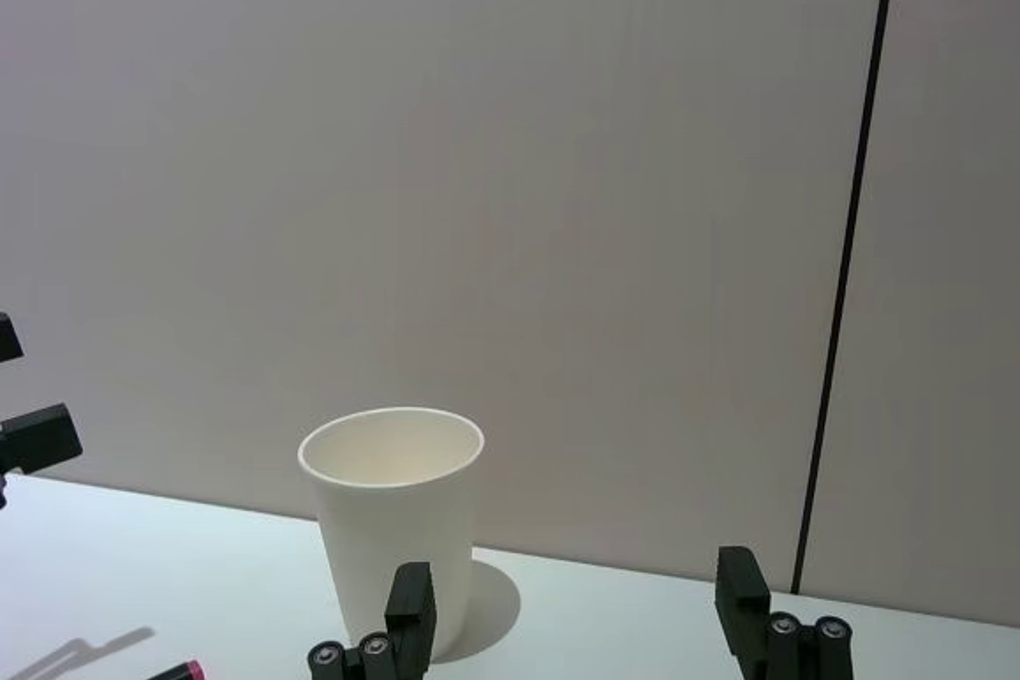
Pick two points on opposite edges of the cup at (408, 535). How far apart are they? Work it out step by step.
Actual size ≈ 7.4 cm
Endpoints: (327, 556), (474, 519)
Size in the image = √((474 − 327)² + (556 − 519)²) = 152 px
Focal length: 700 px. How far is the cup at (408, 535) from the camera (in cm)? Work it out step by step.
Distance = focal length × actual size ÷ size in the image = 700 × 7.4 ÷ 152 = 34.1 cm
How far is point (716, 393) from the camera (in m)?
0.386
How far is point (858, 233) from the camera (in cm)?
34.2
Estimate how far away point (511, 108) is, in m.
0.363
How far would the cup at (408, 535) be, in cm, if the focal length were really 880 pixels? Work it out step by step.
Distance = focal length × actual size ÷ size in the image = 880 × 7.4 ÷ 152 = 42.8 cm
